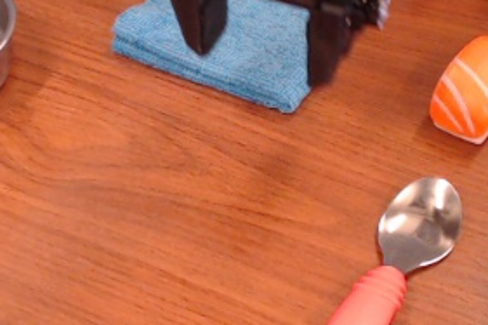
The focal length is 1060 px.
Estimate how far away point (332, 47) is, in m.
0.426
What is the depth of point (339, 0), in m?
0.413
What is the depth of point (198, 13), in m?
0.447
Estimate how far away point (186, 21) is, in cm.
45.4
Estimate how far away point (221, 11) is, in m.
0.472
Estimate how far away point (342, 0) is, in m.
0.413
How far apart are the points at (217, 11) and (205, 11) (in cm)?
1.5
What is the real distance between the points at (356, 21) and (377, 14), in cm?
1.1
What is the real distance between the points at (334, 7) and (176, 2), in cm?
7.2
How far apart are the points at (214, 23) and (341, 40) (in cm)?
7.0
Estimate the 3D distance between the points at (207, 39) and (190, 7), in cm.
2.4
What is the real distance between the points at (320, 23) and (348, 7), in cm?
1.4
